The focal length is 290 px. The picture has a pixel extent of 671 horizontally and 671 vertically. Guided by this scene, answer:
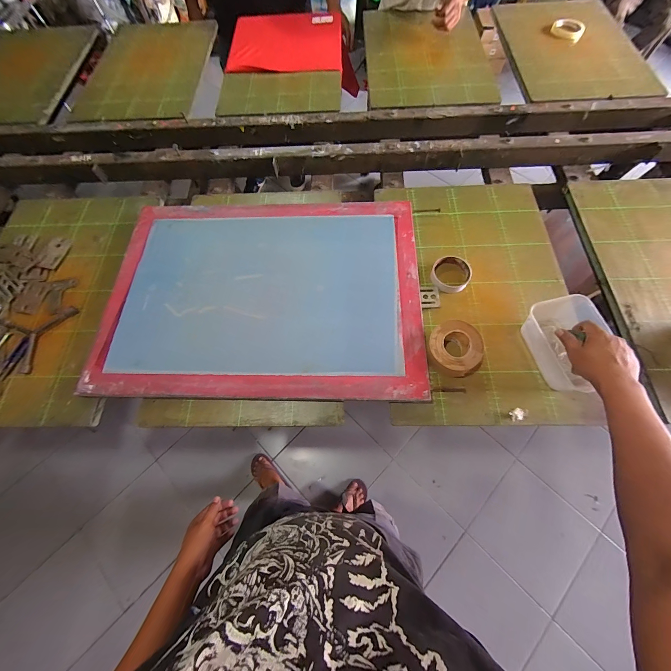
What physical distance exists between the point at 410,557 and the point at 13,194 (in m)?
1.449

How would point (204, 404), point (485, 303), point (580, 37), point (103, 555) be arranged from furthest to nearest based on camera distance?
point (103, 555) → point (580, 37) → point (485, 303) → point (204, 404)

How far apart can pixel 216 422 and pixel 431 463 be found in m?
1.121

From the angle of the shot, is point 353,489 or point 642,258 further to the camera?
point 353,489

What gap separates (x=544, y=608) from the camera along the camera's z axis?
42.70 inches

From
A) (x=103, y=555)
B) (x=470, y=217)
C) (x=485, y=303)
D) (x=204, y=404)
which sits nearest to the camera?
(x=204, y=404)

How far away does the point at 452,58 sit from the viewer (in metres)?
0.985

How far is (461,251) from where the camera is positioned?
672 mm

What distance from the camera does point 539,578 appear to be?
1123 mm

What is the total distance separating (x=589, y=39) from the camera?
976 millimetres

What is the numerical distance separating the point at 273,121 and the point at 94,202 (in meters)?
0.530

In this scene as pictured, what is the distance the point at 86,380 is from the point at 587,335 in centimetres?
91.2

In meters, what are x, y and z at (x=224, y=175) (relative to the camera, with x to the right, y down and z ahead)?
(-0.311, -0.450, 0.809)

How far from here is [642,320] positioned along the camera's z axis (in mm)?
592

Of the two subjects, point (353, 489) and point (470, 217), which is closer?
point (470, 217)

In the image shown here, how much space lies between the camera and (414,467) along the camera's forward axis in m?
1.330

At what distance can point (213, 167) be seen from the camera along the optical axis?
2.589ft

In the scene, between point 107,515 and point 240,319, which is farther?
point 107,515

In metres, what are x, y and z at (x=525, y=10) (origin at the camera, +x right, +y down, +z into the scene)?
(0.709, -1.213, 1.073)

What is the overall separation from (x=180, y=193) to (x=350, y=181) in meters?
1.408

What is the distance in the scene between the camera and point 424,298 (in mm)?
627

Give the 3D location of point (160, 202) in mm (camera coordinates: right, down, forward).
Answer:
(-477, -363, 784)
